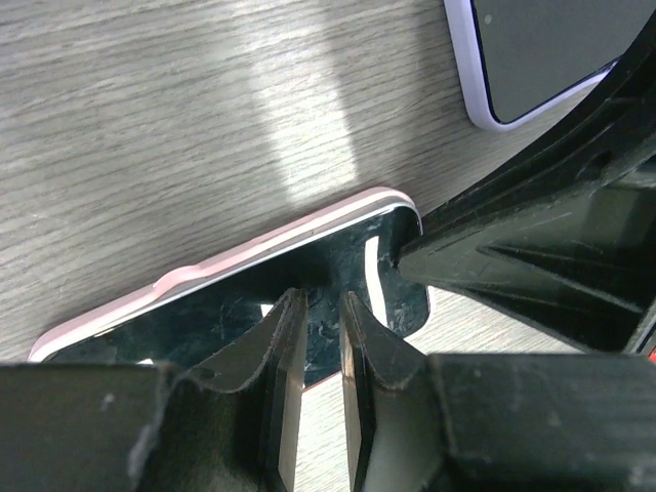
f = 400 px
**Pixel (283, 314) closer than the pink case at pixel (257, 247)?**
Yes

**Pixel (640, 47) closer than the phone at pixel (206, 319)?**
Yes

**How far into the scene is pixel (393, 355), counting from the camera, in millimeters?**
Approx. 83 mm

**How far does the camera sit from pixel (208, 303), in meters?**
Approx. 0.142 m

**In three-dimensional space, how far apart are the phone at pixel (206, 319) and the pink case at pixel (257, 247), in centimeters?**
Approx. 3.1 cm

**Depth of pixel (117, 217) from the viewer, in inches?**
Approx. 5.2 in

